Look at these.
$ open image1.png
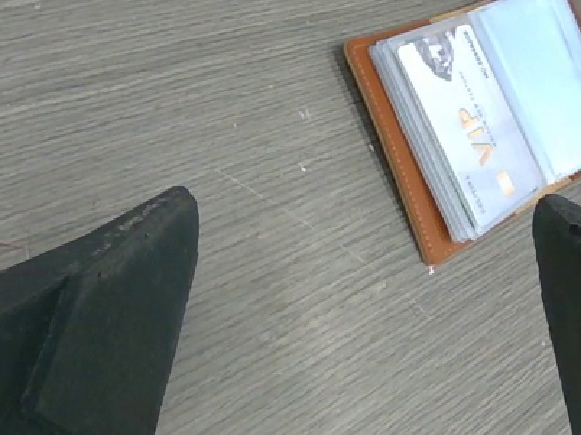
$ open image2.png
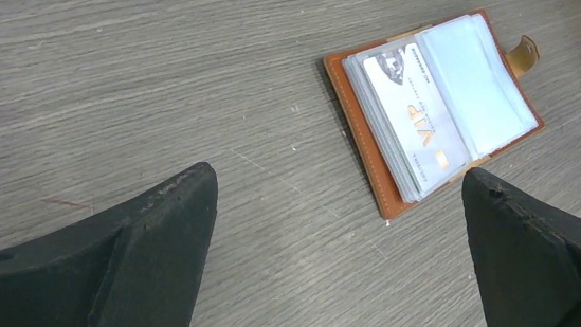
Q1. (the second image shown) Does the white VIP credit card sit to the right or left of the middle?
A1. right

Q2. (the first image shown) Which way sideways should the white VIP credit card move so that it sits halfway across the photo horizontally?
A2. left

